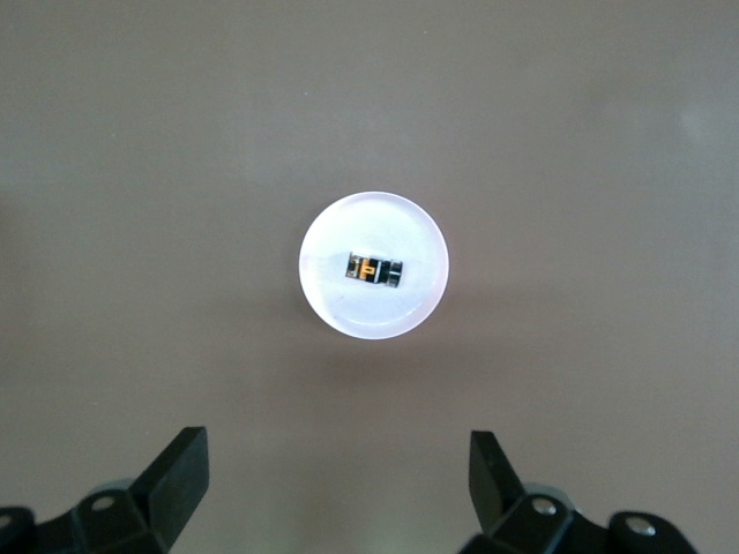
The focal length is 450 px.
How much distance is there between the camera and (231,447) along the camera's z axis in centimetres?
60.7

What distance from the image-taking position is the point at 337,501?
0.62 meters

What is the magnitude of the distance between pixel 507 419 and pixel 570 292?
19.2 cm

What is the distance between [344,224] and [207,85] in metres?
0.23

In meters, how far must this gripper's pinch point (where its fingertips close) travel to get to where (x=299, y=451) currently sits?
0.49

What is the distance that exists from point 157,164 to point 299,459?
429 millimetres

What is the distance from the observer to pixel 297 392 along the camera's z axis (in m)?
0.60

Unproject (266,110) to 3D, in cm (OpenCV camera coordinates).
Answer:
(-13.0, -20.6, 54.4)

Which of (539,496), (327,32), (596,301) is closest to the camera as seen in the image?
(539,496)

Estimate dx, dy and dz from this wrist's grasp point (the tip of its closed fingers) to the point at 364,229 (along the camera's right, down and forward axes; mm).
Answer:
(1, -122, 399)

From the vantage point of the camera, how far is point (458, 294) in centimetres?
58.3

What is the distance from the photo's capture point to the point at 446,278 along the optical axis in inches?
22.26

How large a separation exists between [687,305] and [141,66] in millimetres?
760

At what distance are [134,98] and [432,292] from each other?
1.433 ft

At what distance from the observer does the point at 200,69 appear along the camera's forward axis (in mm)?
535

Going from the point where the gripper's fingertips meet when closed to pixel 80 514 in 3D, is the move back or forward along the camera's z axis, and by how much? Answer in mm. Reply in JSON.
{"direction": "back", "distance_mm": 62}

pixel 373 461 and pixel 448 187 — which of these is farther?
pixel 373 461

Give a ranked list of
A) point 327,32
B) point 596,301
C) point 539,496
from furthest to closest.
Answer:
1. point 596,301
2. point 327,32
3. point 539,496

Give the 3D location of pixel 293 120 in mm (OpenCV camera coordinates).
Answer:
(-96, -194, 546)

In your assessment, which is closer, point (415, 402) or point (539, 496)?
point (539, 496)

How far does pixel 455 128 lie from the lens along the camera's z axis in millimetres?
552

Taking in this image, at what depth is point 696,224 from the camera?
1.890 ft

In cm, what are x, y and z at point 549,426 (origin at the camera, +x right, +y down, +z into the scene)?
(24.4, 20.4, 61.3)

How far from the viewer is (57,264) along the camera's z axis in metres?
0.56

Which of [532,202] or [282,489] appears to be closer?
[532,202]

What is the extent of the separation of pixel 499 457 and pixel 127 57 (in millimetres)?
610

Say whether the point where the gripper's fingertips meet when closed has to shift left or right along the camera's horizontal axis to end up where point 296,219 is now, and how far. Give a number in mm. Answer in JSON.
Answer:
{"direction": "left", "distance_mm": 85}
